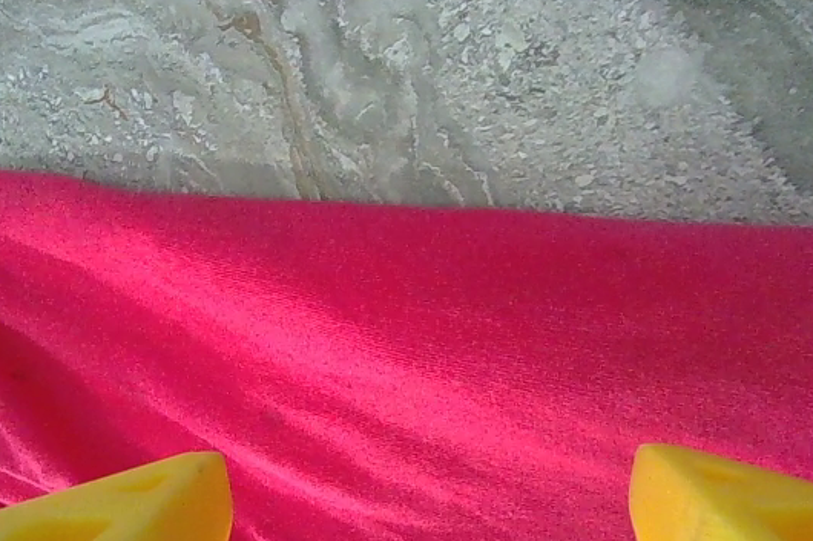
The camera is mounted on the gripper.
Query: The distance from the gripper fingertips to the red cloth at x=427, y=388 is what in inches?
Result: ~2.0 inches.
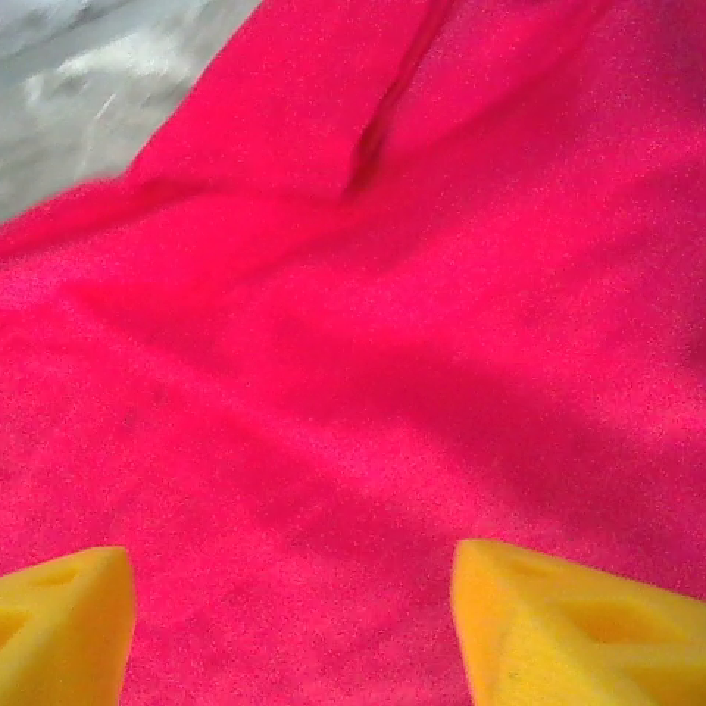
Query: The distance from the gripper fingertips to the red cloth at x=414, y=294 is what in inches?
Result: ~4.8 inches.
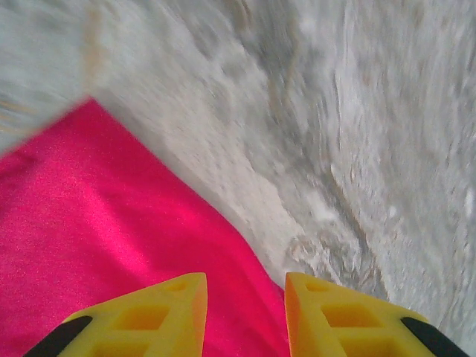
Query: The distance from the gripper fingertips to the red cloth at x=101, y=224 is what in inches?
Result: ~4.2 inches.
